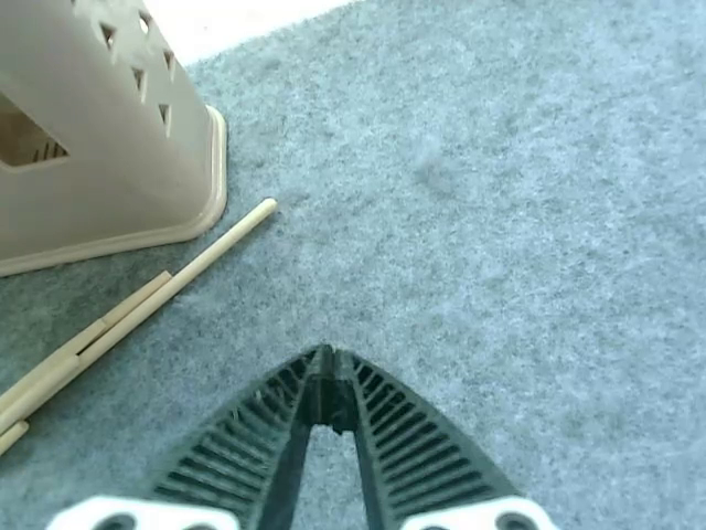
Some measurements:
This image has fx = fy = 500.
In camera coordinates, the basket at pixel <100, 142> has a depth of 6.2 in.
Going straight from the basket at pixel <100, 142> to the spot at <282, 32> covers 5.3 in.
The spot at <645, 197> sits 7.3 in from the camera.
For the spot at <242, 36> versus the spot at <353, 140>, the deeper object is the spot at <242, 36>.
